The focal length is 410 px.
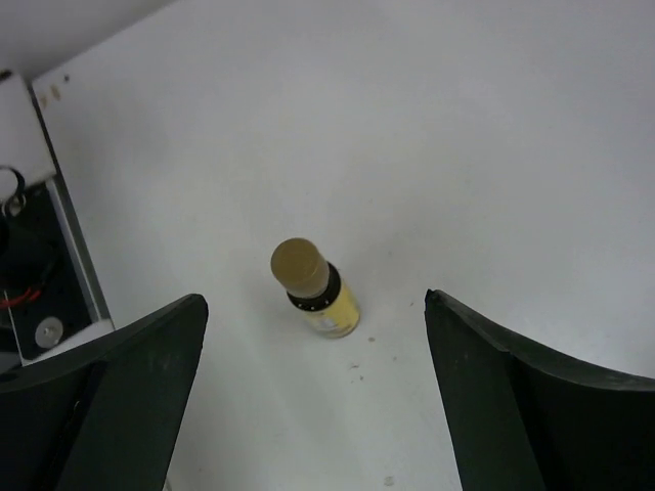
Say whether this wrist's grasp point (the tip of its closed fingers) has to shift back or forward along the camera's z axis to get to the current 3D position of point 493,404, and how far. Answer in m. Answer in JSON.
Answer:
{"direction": "back", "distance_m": 0.061}

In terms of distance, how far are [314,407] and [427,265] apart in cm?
15.6

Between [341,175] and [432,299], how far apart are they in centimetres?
28.5

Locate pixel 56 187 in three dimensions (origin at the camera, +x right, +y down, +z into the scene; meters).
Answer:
(-0.313, -0.070, 0.459)

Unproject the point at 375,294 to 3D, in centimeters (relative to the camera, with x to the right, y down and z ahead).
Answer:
(4.1, 4.1, 36.1)

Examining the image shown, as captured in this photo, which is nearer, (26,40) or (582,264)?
(582,264)

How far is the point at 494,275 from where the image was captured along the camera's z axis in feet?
1.149

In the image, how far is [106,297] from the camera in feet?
1.321

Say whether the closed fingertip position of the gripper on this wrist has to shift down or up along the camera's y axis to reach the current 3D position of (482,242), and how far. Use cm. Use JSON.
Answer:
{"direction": "up", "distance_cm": 2.4}

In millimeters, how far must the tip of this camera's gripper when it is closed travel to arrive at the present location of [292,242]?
82

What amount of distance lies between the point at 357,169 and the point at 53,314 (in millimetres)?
335

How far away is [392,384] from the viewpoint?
1.089 feet

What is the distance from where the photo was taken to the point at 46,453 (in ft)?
0.218

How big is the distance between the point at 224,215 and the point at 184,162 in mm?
88

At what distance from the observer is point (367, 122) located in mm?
428

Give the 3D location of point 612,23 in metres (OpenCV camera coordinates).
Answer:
(0.300, -0.239, 0.424)

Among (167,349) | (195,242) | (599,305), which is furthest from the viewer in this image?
(195,242)

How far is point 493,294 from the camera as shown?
0.345 meters

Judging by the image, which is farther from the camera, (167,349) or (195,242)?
(195,242)

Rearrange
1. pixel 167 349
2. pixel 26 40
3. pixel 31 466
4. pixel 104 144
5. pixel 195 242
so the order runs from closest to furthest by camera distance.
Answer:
pixel 31 466
pixel 167 349
pixel 195 242
pixel 104 144
pixel 26 40

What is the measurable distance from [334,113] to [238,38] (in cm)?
17.9

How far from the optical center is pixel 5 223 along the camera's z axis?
374mm

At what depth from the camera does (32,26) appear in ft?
1.676

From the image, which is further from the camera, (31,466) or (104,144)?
(104,144)

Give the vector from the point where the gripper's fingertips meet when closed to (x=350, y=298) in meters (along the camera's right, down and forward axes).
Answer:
(0.021, 0.019, 0.164)

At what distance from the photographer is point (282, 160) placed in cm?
42.8

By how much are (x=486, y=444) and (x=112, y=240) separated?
43.1 cm
